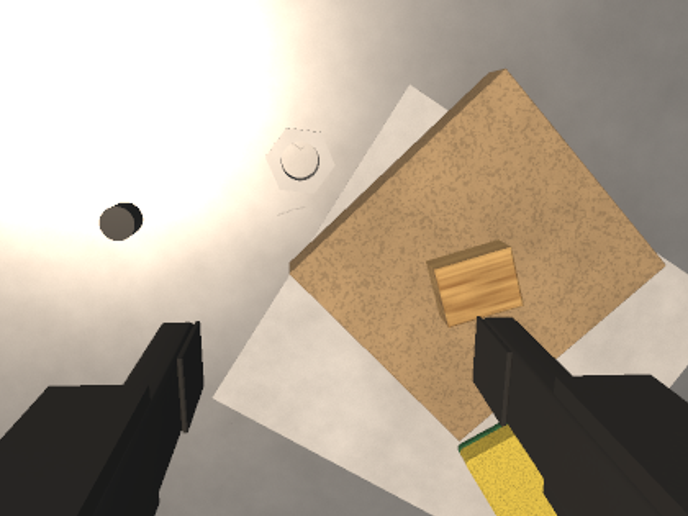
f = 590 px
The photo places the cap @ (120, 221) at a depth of 37.1cm.
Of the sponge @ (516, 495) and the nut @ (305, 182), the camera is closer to the nut.
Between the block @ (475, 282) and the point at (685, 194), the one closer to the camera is the block @ (475, 282).
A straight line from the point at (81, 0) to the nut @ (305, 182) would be 17.6cm long.
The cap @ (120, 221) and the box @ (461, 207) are 21.5cm apart.
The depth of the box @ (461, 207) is 37.7cm.
